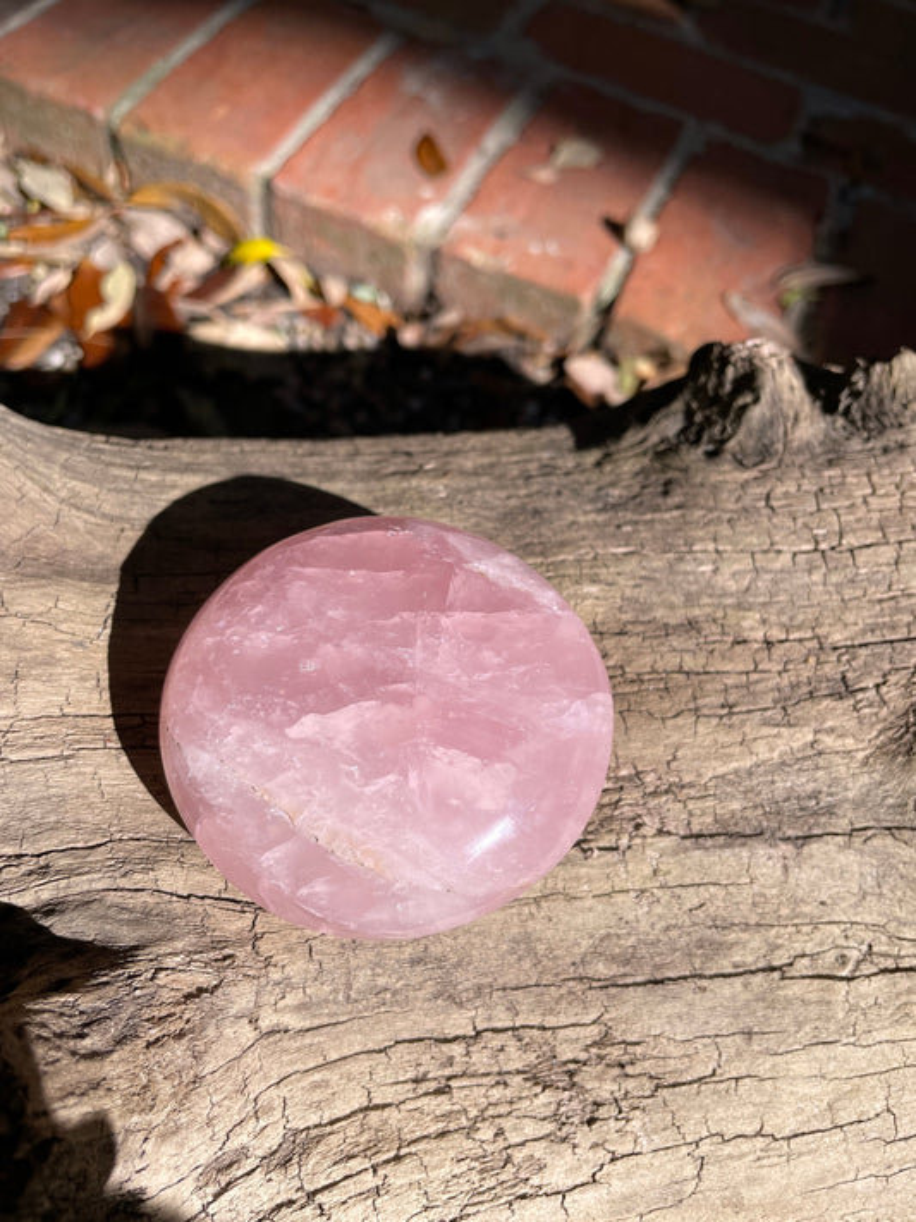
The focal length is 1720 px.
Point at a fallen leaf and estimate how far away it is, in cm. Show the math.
Position in the image: (193, 201)
Opposite edges: (138, 188), (241, 226)
Size in pixels = √((241 - 138)² + (226 - 188)²) = 110 px
Actual size ≈ 6.4 cm
Distance = focal length · actual size / size in pixels = 1720 · 6.4 / 110 = 100.1 cm
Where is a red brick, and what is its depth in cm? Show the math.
Position in the image: (382, 169)
Opposite edges: (317, 268), (461, 62)
Size in pixels = √((461 - 317)² + (268 - 62)²) = 251 px
Actual size ≈ 14.5 cm
Distance = focal length · actual size / size in pixels = 1720 · 14.5 / 251 = 99.4 cm
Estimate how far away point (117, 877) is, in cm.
68.4
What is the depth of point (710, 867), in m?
0.705
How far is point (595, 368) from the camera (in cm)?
99.6
